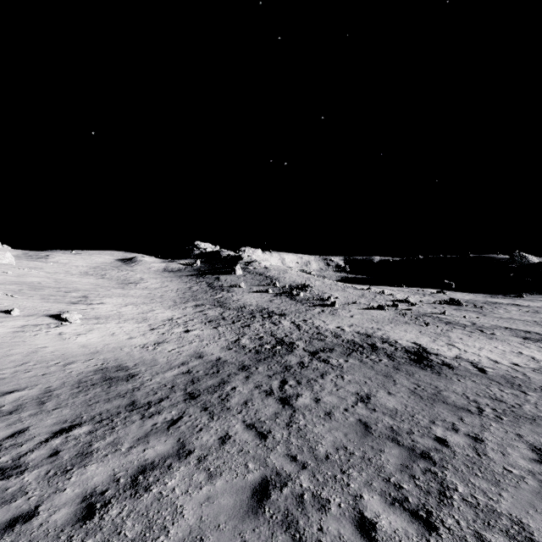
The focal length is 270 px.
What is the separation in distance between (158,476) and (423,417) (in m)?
7.83

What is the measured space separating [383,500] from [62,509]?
5867mm

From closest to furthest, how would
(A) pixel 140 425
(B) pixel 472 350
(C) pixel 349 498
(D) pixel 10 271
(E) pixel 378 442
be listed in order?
(C) pixel 349 498 → (E) pixel 378 442 → (A) pixel 140 425 → (B) pixel 472 350 → (D) pixel 10 271

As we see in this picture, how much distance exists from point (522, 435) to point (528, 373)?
951cm

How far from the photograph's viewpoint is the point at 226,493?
5273 millimetres

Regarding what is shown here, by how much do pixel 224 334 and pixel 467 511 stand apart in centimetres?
2078

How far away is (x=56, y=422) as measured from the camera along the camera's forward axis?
8297 mm

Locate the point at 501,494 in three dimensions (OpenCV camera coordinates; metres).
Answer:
(4.48, 4.33, 5.26)

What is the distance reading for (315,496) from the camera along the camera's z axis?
5195 mm

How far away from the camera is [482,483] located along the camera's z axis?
5.58 meters

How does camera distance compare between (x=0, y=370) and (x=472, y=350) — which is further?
(x=472, y=350)

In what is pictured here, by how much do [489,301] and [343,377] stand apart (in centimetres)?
7390

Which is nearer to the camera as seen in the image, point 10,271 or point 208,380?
point 208,380

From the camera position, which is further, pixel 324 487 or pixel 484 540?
pixel 324 487

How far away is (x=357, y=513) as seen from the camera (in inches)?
187

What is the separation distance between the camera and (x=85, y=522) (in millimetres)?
4555

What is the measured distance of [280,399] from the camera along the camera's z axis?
10.4 meters

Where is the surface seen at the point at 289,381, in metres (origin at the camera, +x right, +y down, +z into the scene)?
(0.85, 5.13, 12.58)

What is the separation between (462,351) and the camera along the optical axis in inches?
768

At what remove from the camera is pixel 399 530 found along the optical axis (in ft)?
14.4

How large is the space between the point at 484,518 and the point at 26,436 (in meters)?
10.7

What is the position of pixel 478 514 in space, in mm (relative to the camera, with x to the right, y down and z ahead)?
(3641, 4282, 4766)

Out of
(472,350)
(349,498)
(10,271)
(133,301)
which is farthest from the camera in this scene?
(10,271)
